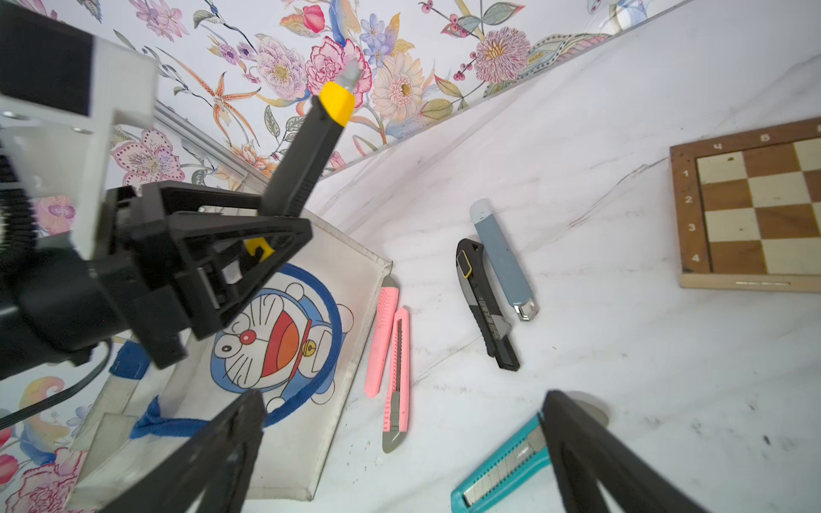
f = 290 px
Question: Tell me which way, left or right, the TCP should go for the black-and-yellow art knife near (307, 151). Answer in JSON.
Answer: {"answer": "left"}

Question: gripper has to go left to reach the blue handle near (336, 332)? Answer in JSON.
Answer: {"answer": true}

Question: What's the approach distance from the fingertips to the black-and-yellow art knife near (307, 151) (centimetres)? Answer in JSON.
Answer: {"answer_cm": 12.7}

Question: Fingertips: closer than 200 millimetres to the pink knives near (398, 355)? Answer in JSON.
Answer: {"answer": false}

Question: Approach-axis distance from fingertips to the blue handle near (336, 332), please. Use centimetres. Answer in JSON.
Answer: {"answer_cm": 21.7}

